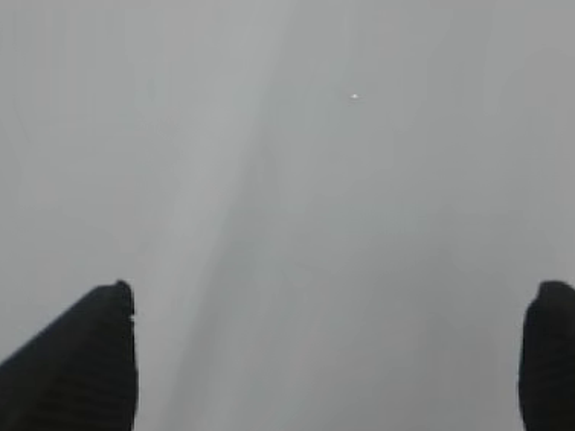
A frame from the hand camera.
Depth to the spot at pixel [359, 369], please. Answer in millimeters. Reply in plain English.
That's 293 mm.
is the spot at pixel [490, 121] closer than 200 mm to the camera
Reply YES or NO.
NO
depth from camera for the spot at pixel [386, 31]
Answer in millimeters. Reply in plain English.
318 mm, roughly.
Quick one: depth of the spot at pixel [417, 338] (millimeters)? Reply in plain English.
About 294 mm.
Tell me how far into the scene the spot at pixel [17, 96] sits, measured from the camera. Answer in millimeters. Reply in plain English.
The spot at pixel [17, 96] sits about 317 mm away.
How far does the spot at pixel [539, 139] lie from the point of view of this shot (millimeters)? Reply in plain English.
About 307 mm from the camera.
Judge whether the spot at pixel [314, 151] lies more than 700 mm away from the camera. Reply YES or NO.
NO
